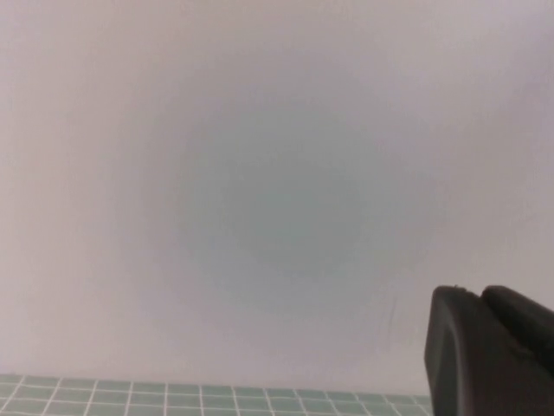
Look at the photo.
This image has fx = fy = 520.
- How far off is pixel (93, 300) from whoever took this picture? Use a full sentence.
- Pixel (93, 300) sits 73.3 centimetres from the camera.
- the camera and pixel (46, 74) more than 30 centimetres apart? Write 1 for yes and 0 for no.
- 1
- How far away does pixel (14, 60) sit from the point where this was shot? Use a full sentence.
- The camera is separated from pixel (14, 60) by 64.1 centimetres.
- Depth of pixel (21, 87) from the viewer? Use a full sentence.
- In camera coordinates, pixel (21, 87) has a depth of 65.0 centimetres.
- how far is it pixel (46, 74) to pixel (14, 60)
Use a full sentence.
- Between pixel (46, 74) and pixel (14, 60), the distance is 3.9 centimetres.
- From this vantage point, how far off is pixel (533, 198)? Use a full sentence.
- In camera coordinates, pixel (533, 198) has a depth of 78.4 centimetres.
